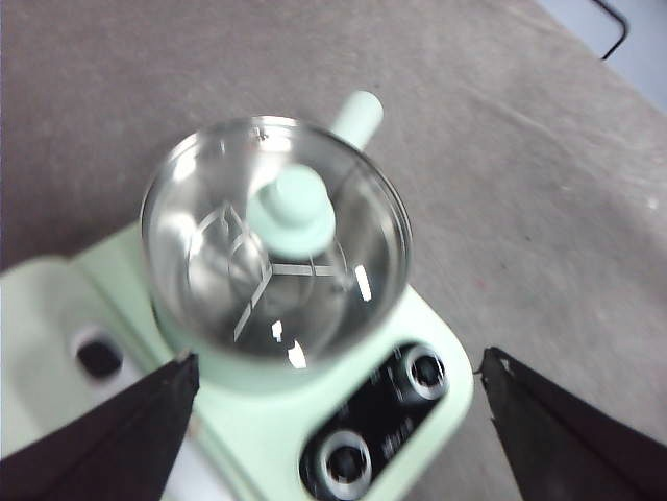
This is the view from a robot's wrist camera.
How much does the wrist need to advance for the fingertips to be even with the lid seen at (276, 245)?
12.9 centimetres.
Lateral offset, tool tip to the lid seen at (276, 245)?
3.5 centimetres left.
